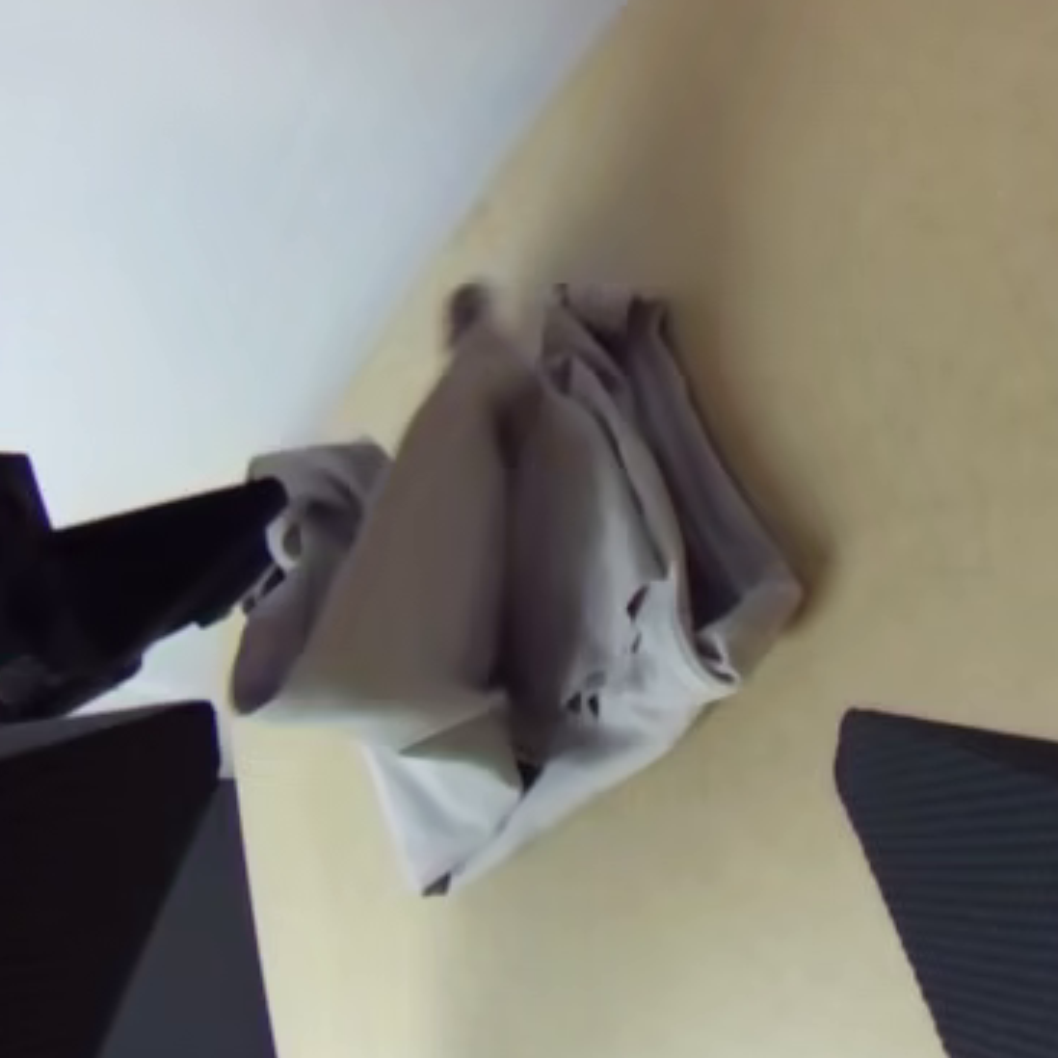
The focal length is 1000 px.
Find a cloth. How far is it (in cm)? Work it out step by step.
Position in the image: (539, 594)
Edge pixels: (401, 449), (651, 760)
Apparent size = sqrt((651 - 401)^2 + (760 - 449)^2) = 399 px
True size ≈ 16.6 cm
Distance = focal length * true size / apparent size = 1000 * 16.6 / 399 = 41.6 cm
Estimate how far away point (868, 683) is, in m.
0.316
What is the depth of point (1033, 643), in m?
0.264
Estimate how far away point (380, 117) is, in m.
0.545
